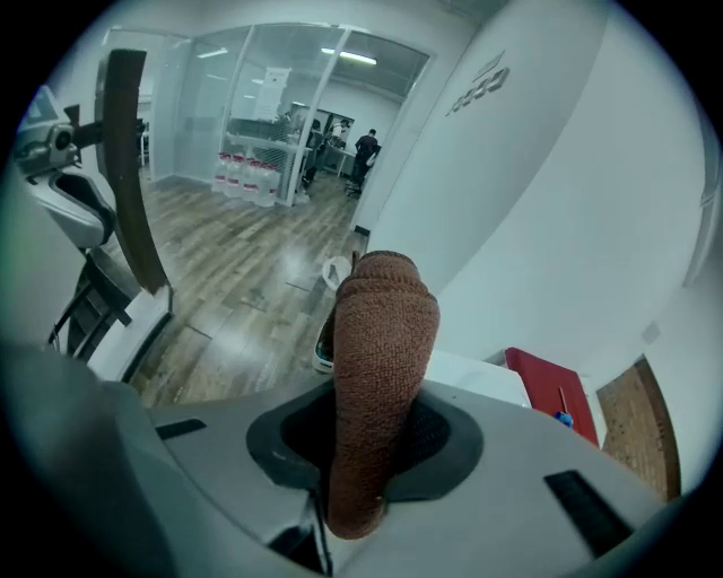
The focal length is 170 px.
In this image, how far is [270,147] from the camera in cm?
160.0

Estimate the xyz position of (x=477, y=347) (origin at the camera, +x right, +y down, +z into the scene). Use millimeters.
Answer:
(345, 174, 458)

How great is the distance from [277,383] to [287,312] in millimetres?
458

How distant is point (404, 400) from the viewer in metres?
0.068

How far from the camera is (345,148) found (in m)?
3.976

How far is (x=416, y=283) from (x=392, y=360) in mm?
41

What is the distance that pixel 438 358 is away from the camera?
0.177 meters

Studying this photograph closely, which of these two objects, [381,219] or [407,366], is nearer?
[407,366]

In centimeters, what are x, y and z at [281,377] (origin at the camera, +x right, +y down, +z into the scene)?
(-43.7, 45.7, 78.9)

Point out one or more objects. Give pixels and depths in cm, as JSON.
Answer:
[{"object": "folded wad", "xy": [383, 340], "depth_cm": 7.3}]

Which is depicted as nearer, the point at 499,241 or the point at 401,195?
the point at 499,241

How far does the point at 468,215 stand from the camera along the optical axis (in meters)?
0.314

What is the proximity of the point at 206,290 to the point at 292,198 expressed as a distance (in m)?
1.677

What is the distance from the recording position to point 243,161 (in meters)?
1.501

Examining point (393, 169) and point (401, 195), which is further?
point (393, 169)

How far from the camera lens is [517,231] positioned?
224 mm

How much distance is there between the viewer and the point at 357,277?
90mm

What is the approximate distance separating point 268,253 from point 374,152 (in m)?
2.813
